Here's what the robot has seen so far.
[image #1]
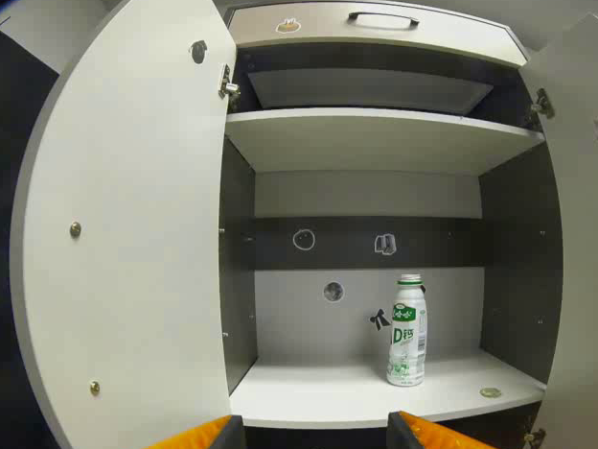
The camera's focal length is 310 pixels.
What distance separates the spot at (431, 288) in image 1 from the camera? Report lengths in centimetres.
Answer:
The depth is 59.9 cm.
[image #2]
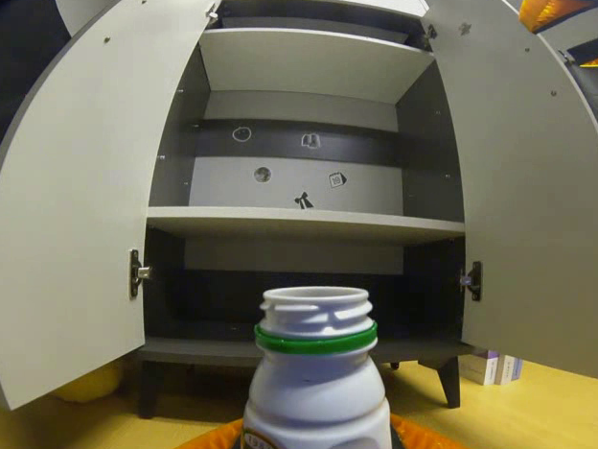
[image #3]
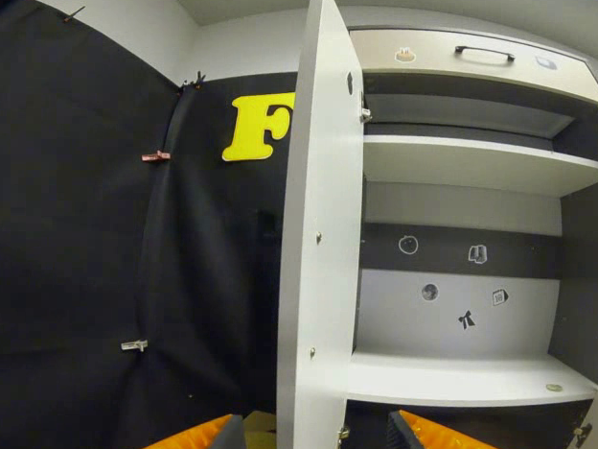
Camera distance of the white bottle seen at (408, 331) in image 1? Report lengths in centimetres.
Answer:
42.6 cm, roughly.
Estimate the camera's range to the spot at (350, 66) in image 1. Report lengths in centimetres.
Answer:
48.8 cm.
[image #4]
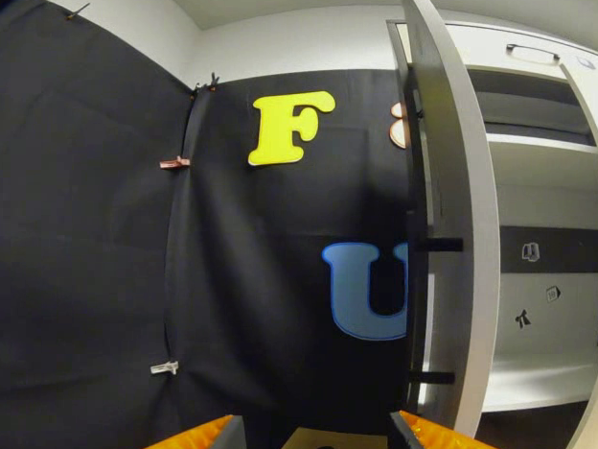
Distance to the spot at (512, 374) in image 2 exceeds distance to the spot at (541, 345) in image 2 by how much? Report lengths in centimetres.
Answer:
by 21.4 cm
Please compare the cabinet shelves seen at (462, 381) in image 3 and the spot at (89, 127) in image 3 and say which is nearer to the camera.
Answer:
Should be the cabinet shelves seen at (462, 381) in image 3.
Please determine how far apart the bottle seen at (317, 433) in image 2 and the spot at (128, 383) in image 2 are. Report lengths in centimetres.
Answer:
Roughly 58.4 cm in a straight line.
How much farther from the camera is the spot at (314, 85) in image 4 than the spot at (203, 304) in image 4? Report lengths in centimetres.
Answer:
It's 16.2 cm farther away.
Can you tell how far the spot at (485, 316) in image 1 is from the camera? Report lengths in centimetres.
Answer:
56.5 cm, roughly.
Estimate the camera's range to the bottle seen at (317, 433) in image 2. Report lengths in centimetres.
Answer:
The depth is 7.0 cm.
